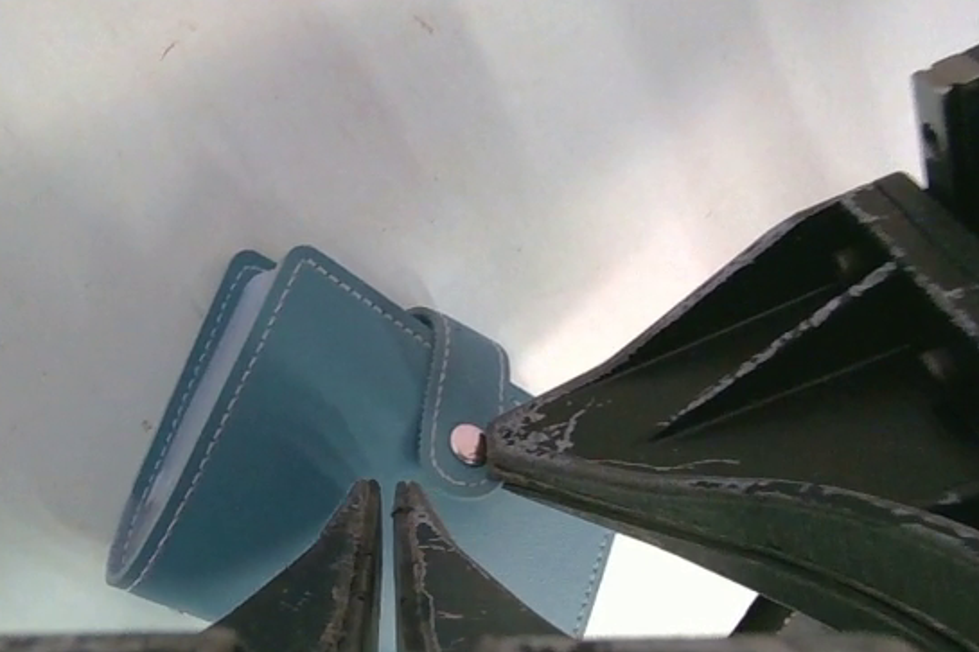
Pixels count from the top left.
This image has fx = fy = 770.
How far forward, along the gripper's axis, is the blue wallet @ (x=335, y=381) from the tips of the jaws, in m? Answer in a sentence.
Only counting the approach direction, the blue wallet @ (x=335, y=381) is forward of the fingertip plane by 0.019 m.
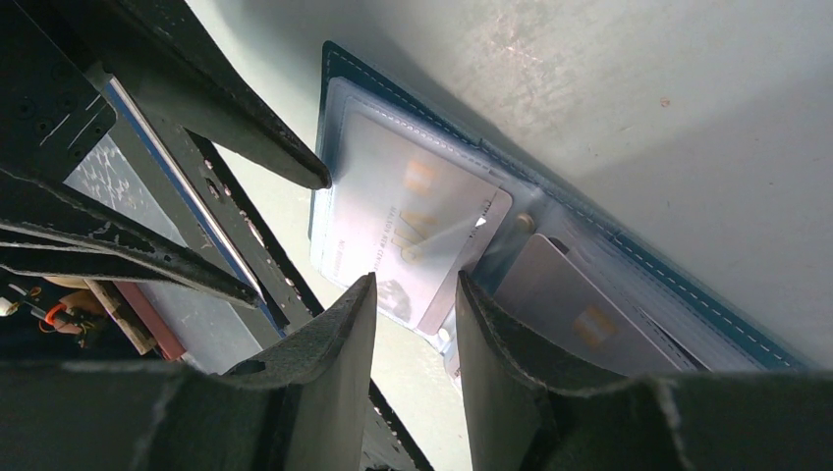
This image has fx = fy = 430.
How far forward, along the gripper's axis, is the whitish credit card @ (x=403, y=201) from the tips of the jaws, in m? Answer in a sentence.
Only counting the approach direction, the whitish credit card @ (x=403, y=201) is forward of the fingertip plane by 0.012 m.
